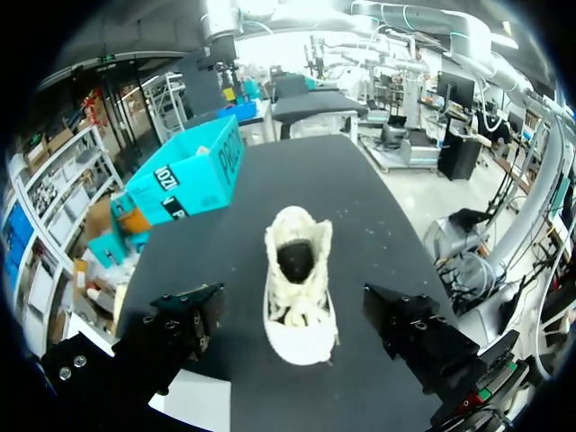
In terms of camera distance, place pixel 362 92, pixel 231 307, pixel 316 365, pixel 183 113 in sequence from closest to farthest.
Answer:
pixel 316 365 < pixel 231 307 < pixel 183 113 < pixel 362 92

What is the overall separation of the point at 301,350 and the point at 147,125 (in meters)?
4.038

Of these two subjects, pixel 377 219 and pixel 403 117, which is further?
pixel 403 117

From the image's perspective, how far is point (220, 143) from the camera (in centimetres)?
44.2

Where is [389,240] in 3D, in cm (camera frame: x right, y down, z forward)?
(18.4, 3.8, 33.5)

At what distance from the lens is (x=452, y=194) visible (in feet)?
4.715

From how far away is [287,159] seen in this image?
0.615 metres

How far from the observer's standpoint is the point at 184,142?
2.210 feet

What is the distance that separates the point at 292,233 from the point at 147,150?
3.553 metres

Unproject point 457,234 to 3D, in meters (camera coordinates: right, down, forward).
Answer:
(0.910, 0.073, 0.766)

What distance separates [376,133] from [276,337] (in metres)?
3.050

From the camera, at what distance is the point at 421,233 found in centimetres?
117.9

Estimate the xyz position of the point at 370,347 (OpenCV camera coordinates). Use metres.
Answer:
(0.108, 0.179, 0.210)

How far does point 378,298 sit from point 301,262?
174 mm

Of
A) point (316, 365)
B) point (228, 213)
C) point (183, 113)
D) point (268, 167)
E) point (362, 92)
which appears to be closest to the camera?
point (316, 365)

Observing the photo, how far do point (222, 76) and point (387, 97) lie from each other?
13.638ft

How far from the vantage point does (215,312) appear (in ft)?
0.266

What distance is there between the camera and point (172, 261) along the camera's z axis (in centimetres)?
36.7

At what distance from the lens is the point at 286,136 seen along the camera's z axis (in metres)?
1.325

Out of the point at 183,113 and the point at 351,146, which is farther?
the point at 183,113

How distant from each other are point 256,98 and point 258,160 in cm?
153.0

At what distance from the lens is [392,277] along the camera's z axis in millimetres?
281

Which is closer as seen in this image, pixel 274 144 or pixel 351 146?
pixel 351 146
